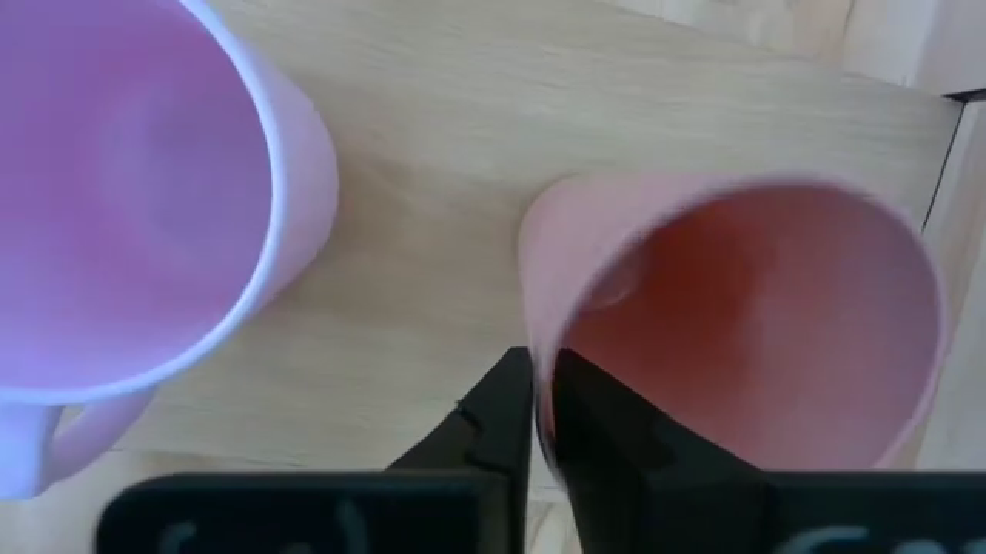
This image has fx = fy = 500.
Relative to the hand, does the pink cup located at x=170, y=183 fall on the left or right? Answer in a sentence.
In this image, the pink cup located at x=170, y=183 sits on the gripper's left.
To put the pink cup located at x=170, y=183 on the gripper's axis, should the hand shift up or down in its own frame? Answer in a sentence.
In the end effector's frame, pointing straight at the pink cup located at x=170, y=183 requires the gripper to move up.
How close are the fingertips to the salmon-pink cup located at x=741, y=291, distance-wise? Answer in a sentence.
The straight-line distance between the gripper tips and the salmon-pink cup located at x=741, y=291 is 7.3 cm.
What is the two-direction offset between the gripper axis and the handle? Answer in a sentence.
To aim the arm at the handle, jog it 10.5 cm to the left and 1.4 cm down.
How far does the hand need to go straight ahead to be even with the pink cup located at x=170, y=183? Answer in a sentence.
The approach-axis offset between the TCP and the pink cup located at x=170, y=183 is 6.8 cm.
